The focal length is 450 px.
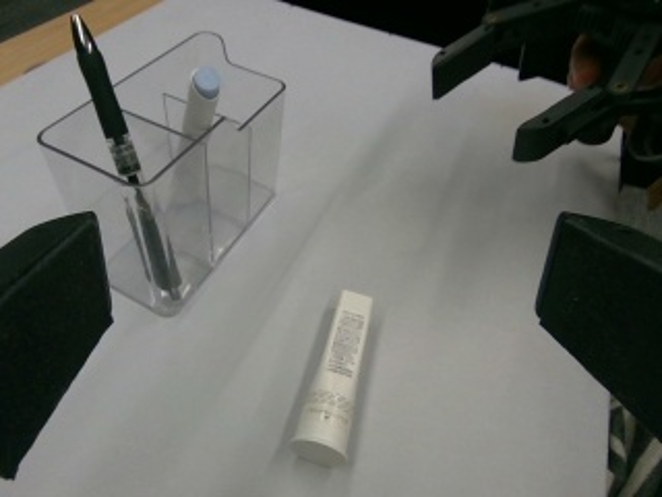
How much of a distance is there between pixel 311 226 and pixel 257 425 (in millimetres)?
138

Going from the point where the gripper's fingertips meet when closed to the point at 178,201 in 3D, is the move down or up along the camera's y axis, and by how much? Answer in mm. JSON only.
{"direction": "up", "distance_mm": 23}

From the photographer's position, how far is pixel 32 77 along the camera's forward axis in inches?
14.87

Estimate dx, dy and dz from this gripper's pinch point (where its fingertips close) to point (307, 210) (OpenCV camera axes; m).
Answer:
(-0.017, -0.029, 0.208)

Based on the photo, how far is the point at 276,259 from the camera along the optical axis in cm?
28.9

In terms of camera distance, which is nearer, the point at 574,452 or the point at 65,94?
the point at 574,452

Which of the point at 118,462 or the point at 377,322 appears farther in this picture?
the point at 377,322

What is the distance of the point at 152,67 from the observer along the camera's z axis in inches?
9.29

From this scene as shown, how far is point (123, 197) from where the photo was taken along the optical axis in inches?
7.17

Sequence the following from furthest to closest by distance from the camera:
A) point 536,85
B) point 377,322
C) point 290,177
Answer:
point 536,85 > point 290,177 > point 377,322

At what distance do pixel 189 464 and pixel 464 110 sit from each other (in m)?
0.371

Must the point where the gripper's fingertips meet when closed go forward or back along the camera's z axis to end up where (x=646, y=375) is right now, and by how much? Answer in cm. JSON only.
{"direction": "back", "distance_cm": 3.8}

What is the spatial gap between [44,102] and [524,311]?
0.403m

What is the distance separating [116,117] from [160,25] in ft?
1.070

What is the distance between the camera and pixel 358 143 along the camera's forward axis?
376 millimetres

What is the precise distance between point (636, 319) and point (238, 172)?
0.679 ft

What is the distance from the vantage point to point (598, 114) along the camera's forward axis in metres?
0.216

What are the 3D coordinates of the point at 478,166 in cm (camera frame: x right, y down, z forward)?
(11.9, -6.6, 37.7)

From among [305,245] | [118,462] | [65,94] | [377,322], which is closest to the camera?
[118,462]

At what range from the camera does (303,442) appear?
0.199 m

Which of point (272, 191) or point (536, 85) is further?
point (536, 85)

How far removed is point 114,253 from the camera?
223 mm

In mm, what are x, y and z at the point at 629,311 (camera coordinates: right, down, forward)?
(47, 10, 76)

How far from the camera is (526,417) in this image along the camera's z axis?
0.245m

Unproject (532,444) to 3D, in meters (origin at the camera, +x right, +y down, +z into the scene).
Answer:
(0.101, 0.099, 0.237)

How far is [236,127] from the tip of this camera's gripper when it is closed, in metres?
0.137
